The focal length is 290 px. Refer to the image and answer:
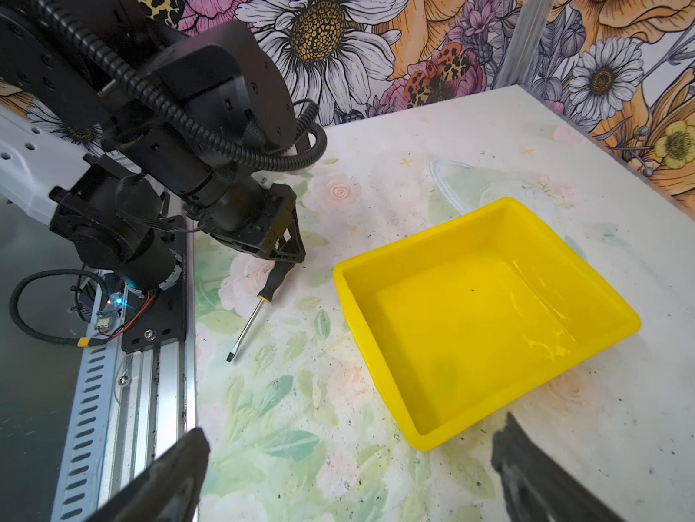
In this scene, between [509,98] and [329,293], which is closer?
[329,293]

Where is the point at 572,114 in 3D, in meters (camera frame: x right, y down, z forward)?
(0.464, -0.282, 0.607)

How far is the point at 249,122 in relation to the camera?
18.3 centimetres

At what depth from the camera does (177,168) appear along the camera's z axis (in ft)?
0.741

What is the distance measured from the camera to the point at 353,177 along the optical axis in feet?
1.663

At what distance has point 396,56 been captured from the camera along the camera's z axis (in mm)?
611

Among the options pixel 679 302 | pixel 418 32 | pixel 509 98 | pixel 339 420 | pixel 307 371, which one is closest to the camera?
pixel 339 420

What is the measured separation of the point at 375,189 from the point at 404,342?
0.251 metres

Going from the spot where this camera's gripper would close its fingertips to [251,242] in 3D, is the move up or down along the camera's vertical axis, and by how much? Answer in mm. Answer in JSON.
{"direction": "up", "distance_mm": 70}

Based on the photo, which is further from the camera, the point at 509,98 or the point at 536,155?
the point at 509,98

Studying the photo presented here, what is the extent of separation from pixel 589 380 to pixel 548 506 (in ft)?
1.053

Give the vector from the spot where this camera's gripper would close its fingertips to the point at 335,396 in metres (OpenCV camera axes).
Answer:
(-0.012, 0.080, 0.210)

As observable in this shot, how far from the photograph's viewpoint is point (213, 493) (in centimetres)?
25.9

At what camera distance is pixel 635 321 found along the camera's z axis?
25.5 cm

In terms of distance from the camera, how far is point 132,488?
0.066 metres

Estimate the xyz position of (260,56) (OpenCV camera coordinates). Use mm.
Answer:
(-54, -119, 189)

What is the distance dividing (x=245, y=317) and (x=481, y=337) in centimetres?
28.2

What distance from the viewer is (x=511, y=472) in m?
0.079

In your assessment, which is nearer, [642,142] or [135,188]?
[135,188]

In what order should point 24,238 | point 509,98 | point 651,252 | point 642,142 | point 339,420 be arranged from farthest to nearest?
1. point 509,98
2. point 642,142
3. point 24,238
4. point 651,252
5. point 339,420

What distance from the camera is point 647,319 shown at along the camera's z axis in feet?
1.100

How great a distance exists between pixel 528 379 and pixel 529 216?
0.178 metres

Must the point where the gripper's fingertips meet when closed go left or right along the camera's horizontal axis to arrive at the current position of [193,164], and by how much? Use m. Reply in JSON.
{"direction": "left", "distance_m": 0.120}

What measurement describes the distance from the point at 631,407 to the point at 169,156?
471 mm

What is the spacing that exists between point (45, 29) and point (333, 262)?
303mm

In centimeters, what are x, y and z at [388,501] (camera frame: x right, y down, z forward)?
(3.7, 20.0, 24.9)

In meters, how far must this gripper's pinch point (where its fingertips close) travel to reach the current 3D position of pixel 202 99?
0.194
